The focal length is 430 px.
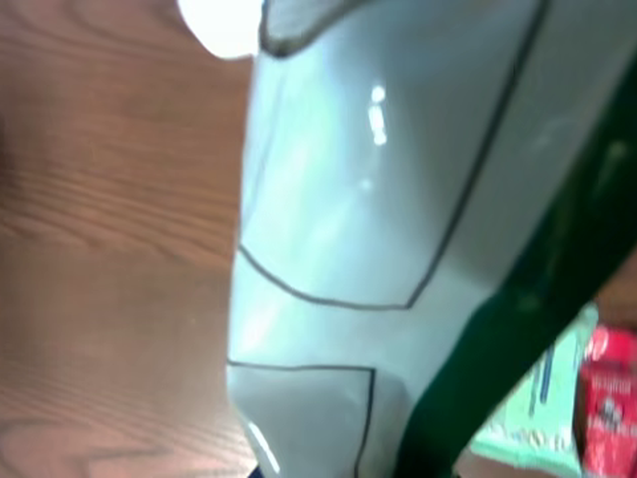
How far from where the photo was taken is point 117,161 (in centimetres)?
44.4

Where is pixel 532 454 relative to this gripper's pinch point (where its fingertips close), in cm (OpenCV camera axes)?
(15.4, 12.5, 21.4)

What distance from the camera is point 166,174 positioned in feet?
1.407

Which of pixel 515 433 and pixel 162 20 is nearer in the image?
pixel 515 433

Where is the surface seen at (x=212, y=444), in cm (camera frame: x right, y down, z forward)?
(-9.8, 19.2, 40.7)

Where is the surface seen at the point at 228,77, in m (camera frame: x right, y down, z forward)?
(-0.085, -0.155, 0.416)

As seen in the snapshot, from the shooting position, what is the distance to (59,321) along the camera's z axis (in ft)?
1.494

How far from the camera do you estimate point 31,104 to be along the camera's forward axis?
1.555 ft

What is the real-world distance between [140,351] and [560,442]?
375mm

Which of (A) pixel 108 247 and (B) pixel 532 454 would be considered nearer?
(B) pixel 532 454

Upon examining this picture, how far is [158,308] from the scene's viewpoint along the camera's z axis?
42.6cm

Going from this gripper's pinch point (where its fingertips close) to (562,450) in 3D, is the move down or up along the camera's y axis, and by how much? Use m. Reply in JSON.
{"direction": "down", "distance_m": 0.121}

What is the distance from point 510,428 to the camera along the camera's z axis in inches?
12.28

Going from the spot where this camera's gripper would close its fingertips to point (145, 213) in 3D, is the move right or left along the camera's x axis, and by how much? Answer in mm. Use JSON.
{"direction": "left", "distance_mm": 175}

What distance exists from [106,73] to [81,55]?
0.039 metres

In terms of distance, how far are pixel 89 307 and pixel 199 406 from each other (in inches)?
6.04

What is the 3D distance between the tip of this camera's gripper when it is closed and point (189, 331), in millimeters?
351

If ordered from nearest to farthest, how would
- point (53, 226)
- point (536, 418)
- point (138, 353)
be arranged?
1. point (536, 418)
2. point (138, 353)
3. point (53, 226)

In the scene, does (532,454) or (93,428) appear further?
(93,428)

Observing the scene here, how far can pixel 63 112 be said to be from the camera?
18.23 inches

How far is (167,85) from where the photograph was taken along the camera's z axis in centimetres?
43.2

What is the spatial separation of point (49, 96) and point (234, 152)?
0.737 feet

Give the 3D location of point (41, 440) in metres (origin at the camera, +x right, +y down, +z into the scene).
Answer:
(-0.285, 0.208, 0.456)

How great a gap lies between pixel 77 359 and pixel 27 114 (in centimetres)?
26.6

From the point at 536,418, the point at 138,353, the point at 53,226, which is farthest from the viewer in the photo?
the point at 53,226

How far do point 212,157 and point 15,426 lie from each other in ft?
1.161

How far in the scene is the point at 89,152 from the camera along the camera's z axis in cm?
45.3
